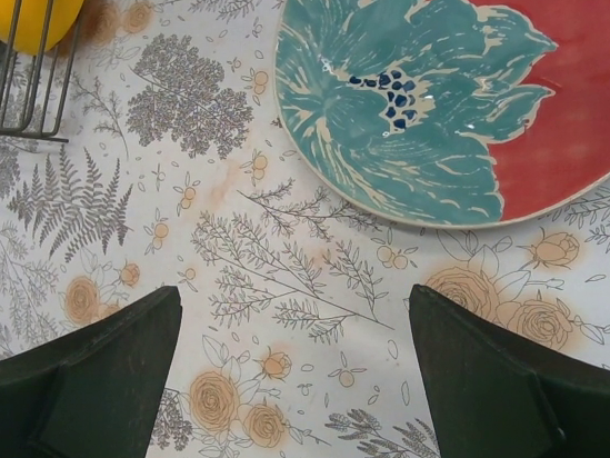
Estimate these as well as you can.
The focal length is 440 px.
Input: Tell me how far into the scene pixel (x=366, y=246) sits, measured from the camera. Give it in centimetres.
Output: about 25.9 cm
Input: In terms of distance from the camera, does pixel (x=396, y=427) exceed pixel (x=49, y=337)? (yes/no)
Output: no
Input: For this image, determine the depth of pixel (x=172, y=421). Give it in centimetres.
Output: about 30.1 cm
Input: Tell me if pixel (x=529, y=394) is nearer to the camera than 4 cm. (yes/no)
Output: no
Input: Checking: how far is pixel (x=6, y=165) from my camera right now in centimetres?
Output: about 41.1 cm
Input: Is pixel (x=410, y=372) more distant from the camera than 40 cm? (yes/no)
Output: no
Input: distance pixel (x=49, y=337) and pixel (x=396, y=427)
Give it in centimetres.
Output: about 29.4 cm
